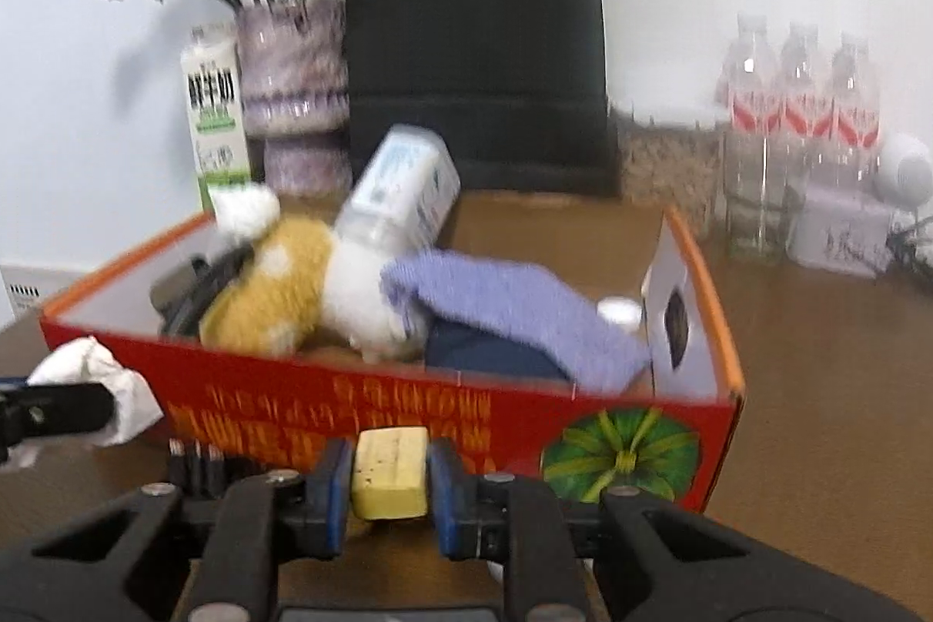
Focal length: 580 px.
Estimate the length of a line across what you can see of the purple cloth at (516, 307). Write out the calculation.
Real size: about 14.7 cm
Edge pixels: (406, 257), (646, 366)
Size in the image = sqrt((646 - 406)^2 + (366 - 257)^2) = 264 px
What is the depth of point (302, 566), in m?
0.21
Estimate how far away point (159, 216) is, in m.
0.86
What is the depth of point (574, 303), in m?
0.31
